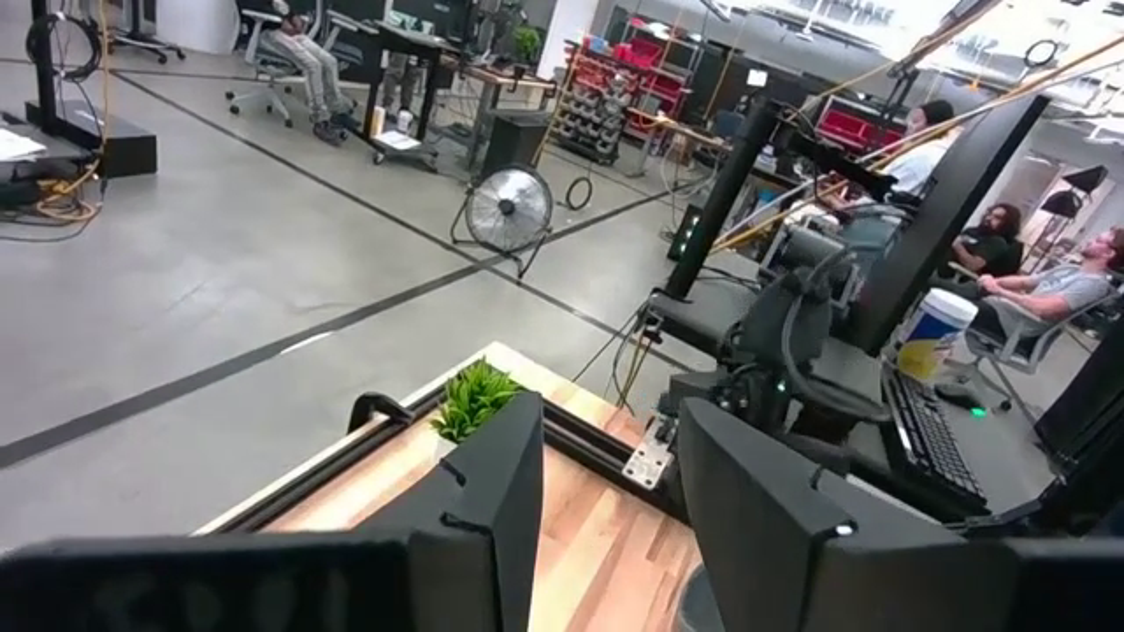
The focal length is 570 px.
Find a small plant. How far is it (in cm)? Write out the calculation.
Pixel: (482, 388)
Edges: (436, 428), (501, 372)
Size in pixels = sqrt((501 - 436)^2 + (428 - 372)^2) = 86 px
True size ≈ 10.3 cm
Depth = focal length * true size / size in pixels = 570 * 10.3 / 86 = 68.3 cm
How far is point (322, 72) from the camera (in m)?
4.342
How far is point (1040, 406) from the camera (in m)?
3.445
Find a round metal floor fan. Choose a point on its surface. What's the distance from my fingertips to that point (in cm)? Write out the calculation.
Where the fingertips would meet: at (619, 420), depth ≈ 11.0 cm
Round metal floor fan: at (510, 201), depth ≈ 338.6 cm
Ahead = object depth - fingertip depth = 338.6 - 11.0 = 327.6 cm
Right of the fingertips ≈ -34.8 cm
Down from the fingertips ≈ -73.4 cm
Distance = sqrt(ahead^2 + right^2 + down^2) = sqrt(327.6^2 + (-34.8)^2 + (-73.4)^2) = 337.5 cm
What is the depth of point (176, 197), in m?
2.963
